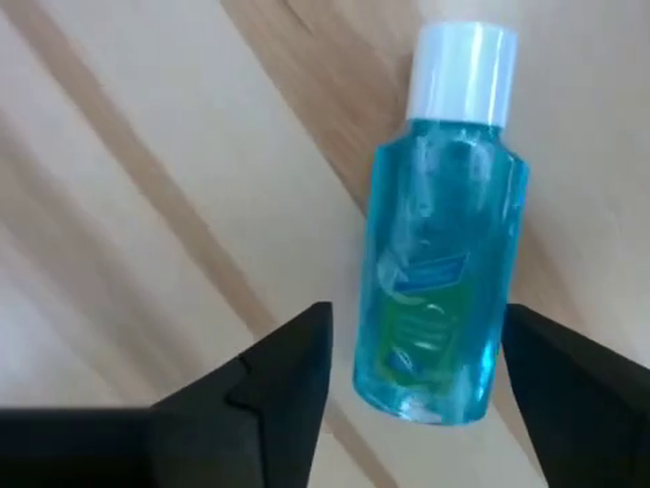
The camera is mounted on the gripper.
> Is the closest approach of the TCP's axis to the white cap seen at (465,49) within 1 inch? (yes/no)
No.
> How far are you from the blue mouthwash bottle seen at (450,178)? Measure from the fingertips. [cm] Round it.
My estimate: 4 centimetres.
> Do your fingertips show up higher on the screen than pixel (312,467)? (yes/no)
Yes.
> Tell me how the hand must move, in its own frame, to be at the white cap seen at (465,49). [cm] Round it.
You'd move 1 centimetre to the right, 6 centimetres up and 1 centimetre forward.
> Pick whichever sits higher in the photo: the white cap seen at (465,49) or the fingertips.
In the photo, the white cap seen at (465,49) appears higher than the fingertips.
